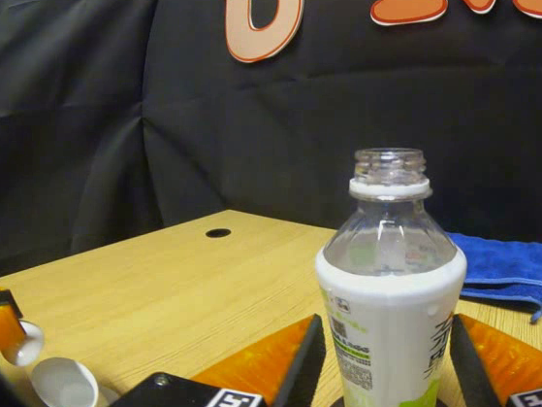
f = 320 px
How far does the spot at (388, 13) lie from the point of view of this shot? 34.9 cm
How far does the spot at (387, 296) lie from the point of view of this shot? 9.0 cm
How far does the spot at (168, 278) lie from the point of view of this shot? 45.6 cm
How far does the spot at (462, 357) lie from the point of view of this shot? 9.9 cm
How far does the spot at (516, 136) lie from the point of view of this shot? 28.9 cm
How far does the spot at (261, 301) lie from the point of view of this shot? 37.1 cm
